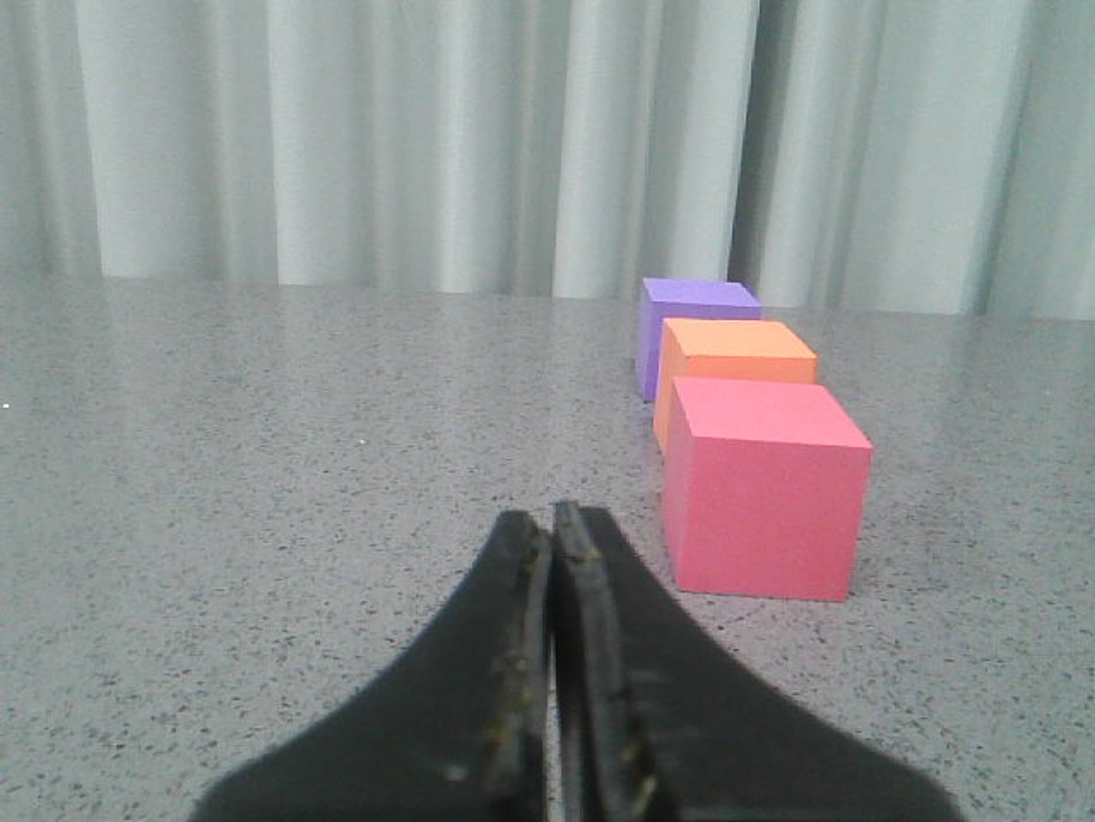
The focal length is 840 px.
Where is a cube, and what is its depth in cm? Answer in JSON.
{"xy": [765, 458], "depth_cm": 28.2}
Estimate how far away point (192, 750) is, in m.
0.22
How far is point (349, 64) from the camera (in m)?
0.68
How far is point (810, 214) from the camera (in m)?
0.70
